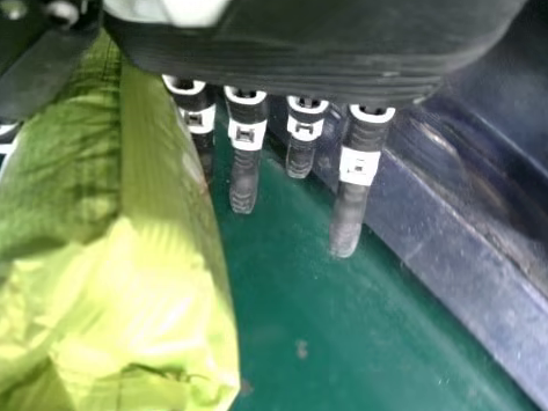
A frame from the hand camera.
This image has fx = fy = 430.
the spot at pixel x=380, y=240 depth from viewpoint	239 mm
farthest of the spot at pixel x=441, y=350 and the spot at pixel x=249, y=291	The spot at pixel x=441, y=350
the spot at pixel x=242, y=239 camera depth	194 mm
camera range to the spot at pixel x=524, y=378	181 mm
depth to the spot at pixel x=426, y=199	215 mm
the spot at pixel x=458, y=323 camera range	209 mm
